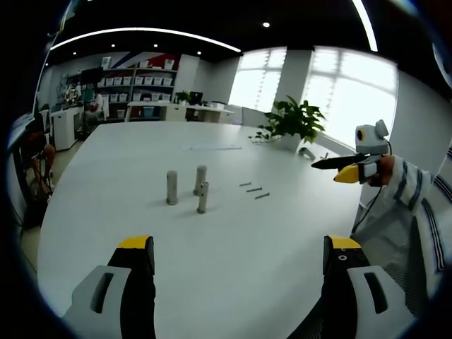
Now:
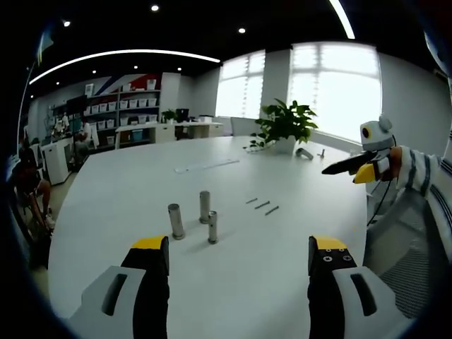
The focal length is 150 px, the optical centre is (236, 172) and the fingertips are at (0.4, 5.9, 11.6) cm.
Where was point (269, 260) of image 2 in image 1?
[250, 238]
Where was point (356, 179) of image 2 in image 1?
[337, 176]
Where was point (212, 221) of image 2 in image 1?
[203, 191]
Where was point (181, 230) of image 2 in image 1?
[174, 197]
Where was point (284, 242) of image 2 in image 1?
[268, 225]
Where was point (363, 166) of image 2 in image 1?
[348, 166]
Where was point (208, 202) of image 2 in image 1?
[204, 176]
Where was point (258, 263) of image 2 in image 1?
[239, 237]
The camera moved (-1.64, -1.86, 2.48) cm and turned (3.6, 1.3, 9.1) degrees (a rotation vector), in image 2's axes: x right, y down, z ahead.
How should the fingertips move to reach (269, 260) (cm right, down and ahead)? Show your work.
In image 1: (250, 238)
Lens distortion: too large to triangulate
Depth ≈ 20.7 cm
Right of the camera ≈ 5.4 cm
Down from the camera ≈ 14.3 cm
Offset = (right, down, depth) - fingertips = (5.4, 14.3, 20.7) - (0.4, 5.9, 11.6) = (5.0, 8.4, 9.1) cm
Between the fingers? no
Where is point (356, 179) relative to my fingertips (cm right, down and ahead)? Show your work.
In image 1: (337, 176)
Lens distortion: too large to triangulate
Depth ≈ 17.1 cm
Right of the camera ≈ 18.1 cm
Down from the camera ≈ 1.0 cm
Offset = (right, down, depth) - fingertips = (18.1, 1.0, 17.1) - (0.4, 5.9, 11.6) = (17.7, -4.9, 5.5) cm
Between the fingers? no
